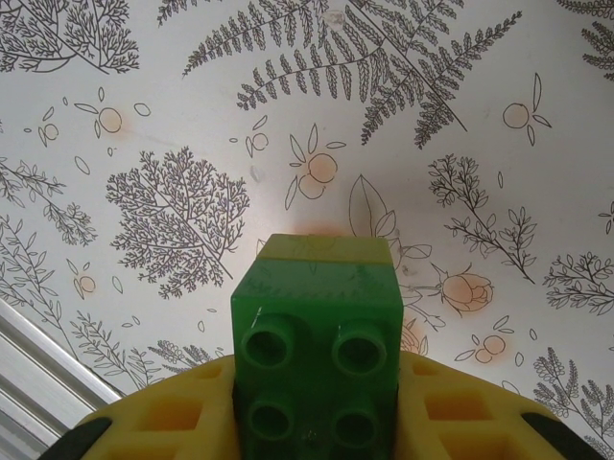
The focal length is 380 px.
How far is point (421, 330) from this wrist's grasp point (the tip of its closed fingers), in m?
0.072

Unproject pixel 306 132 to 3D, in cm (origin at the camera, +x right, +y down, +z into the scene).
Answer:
(-0.1, -3.4, 13.3)

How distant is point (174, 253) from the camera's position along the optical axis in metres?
0.153

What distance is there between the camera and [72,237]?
156mm

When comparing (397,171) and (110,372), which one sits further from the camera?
(110,372)

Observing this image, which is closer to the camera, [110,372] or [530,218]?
[530,218]

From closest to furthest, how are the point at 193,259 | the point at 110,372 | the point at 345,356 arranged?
the point at 345,356 → the point at 193,259 → the point at 110,372

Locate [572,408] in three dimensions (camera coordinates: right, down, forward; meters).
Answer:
(0.108, 0.074, 0.153)

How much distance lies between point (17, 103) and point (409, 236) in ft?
0.516

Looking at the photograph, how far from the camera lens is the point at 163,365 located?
17.0 cm

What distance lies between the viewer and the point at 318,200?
0.139 m

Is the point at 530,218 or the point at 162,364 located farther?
the point at 162,364

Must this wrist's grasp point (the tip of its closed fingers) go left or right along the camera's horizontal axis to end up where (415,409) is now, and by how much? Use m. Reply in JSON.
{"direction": "right", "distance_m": 0.018}

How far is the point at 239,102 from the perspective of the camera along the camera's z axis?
0.132 metres

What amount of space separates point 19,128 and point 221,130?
0.082 meters

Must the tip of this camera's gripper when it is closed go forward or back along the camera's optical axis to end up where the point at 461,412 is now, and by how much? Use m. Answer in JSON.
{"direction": "back", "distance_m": 0.021}

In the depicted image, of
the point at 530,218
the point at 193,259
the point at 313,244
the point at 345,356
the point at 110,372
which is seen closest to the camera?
the point at 345,356

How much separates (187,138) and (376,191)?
0.237ft

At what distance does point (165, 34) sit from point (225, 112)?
3.3 centimetres

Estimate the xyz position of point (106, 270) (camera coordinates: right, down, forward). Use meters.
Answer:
(-0.087, 0.018, 0.159)

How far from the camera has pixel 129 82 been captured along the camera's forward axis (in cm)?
13.5

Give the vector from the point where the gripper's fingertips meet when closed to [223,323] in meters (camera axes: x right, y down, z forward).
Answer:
(-0.038, 0.004, 0.067)

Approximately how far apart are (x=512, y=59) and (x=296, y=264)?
0.097m

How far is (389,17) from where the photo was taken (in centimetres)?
11.9

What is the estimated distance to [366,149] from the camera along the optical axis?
13.2 cm

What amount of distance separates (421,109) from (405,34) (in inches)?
0.95

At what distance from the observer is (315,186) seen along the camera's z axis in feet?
0.453
